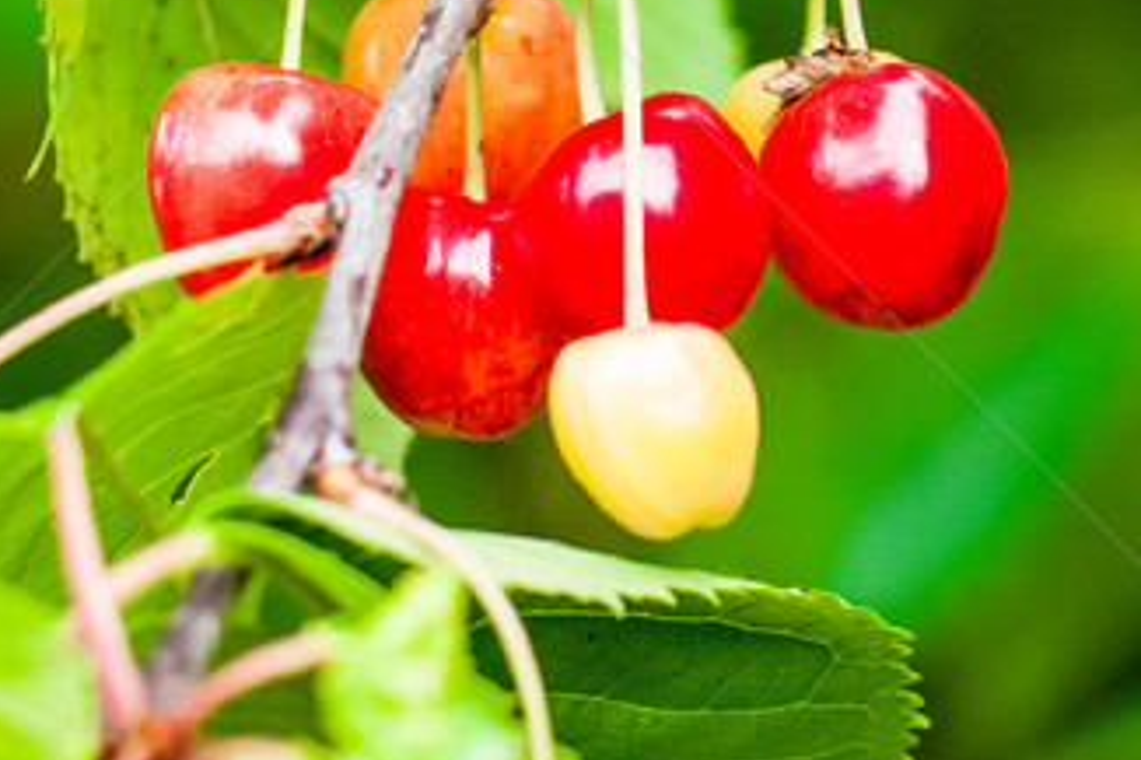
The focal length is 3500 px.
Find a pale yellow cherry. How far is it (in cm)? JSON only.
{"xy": [656, 425], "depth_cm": 24.7}
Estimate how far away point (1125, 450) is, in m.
0.416
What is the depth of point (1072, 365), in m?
0.420
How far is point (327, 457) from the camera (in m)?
0.221
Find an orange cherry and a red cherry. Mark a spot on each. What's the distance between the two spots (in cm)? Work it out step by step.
Orange cherry: pixel (505, 82), depth: about 28.5 cm
Red cherry: pixel (883, 194), depth: about 27.2 cm
Difference across the image: about 3.0 cm
Depth difference = 28.5 - 27.2 = 1.3 cm
Straight-line distance = sqrt(difference across the image^2 + depth difference^2) = sqrt(3.0^2 + 1.3^2) = 3.3 cm
